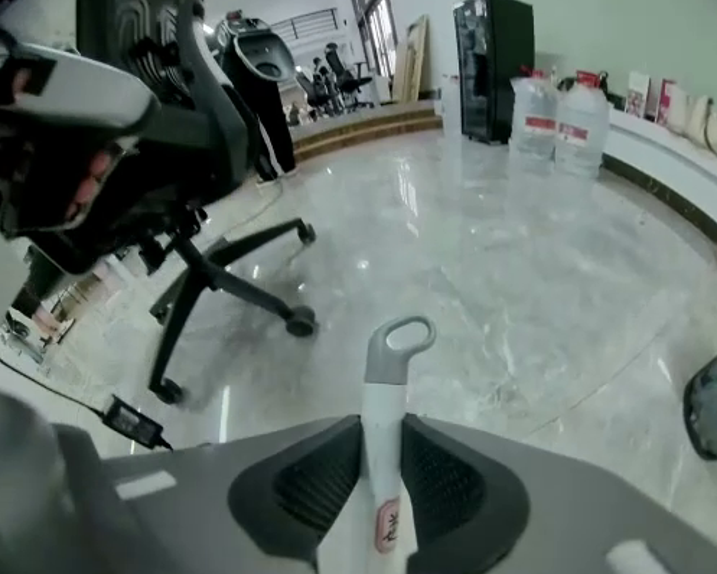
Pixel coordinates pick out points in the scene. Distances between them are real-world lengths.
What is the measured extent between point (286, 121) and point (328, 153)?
2.062 ft

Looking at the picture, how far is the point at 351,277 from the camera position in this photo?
0.573 m

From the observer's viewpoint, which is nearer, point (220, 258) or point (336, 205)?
point (220, 258)

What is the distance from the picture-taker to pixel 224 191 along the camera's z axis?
1.220ft

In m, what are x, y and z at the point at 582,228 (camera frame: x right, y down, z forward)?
(0.702, -0.212, 0.480)

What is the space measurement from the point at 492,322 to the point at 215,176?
576mm

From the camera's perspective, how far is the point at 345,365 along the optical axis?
39.9 cm

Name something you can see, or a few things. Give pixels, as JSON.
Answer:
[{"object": "white shaft", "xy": [378, 480]}]

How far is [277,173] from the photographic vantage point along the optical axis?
1.713m

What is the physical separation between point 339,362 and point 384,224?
1.632 feet

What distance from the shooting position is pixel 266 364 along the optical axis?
452mm

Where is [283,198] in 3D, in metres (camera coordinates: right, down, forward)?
(-0.461, -0.542, 1.283)

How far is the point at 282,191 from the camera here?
142.3 centimetres

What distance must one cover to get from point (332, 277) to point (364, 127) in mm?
2411

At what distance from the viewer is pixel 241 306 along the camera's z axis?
0.624m

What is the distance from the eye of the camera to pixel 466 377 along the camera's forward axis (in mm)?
316

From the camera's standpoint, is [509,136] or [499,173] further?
[509,136]

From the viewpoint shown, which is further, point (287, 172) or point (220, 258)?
point (287, 172)
